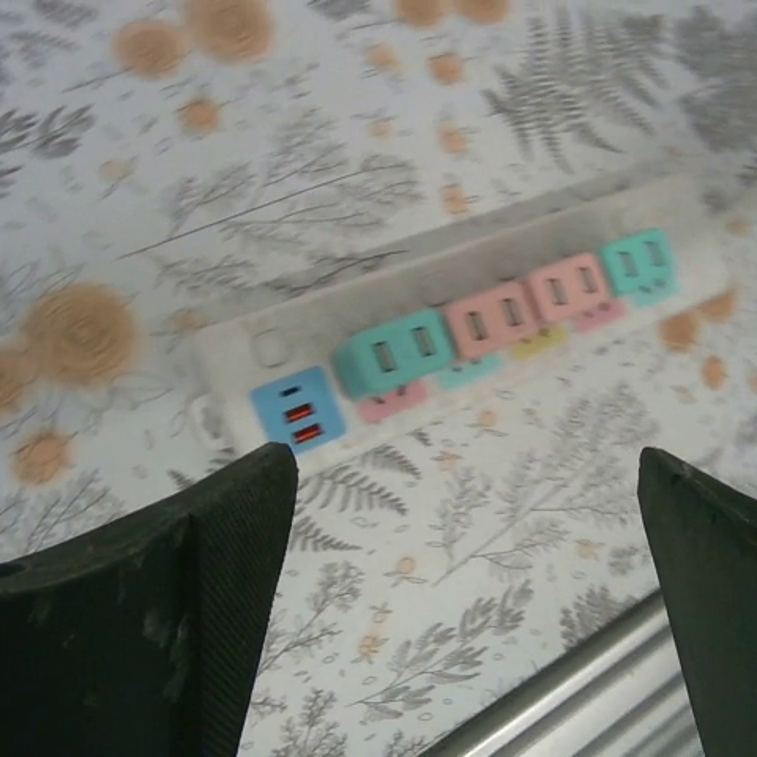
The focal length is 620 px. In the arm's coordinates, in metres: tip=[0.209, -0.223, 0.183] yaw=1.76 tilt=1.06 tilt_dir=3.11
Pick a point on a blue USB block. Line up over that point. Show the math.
Blue USB block: at (407, 347)
Where the gripper would land: (348, 465)
Gap right in the picture: about 0.013 m
Gap up in the picture: about 0.046 m
Picture right, in the arm's axes = (cos(yaw), sin(yaw)) = (cos(1.76), sin(1.76)) = (-0.188, 0.982)
Picture up, in the arm's axes = (-sin(yaw), cos(yaw)) = (-0.982, -0.188)
Move = gap right * picture right + gap up * picture up = 0.013 * (-0.188, 0.982) + 0.046 * (-0.982, -0.188) = (-0.048, 0.004) m
Goal = tip + move = (0.209, -0.223) + (-0.048, 0.004) = (0.161, -0.219) m
Distance to move = sqrt((-0.048)^2 + 0.004^2) = 0.048 m
Lined up to begin with (within 0.02 m)? 0.048 >= 0.02, so no
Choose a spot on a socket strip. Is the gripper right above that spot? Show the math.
Socket strip: at (278, 347)
Where the gripper would land: (348, 465)
Gap right in the picture: about -0.034 m
Gap up in the picture: about 0.051 m
Picture right, in the arm's axes = (cos(yaw), sin(yaw)) = (cos(1.76), sin(1.76)) = (-0.188, 0.982)
Picture up, in the arm's axes = (-sin(yaw), cos(yaw)) = (-0.982, -0.188)
Move = gap right * picture right + gap up * picture up = -0.034 * (-0.188, 0.982) + 0.051 * (-0.982, -0.188) = (-0.044, -0.043) m
Goal = tip + move = (0.209, -0.223) + (-0.044, -0.043) = (0.165, -0.266) m
Distance to move = sqrt((-0.044)^2 + (-0.043)^2) = 0.062 m
Lined up (within 0.02 m)? 0.062 >= 0.02, so no
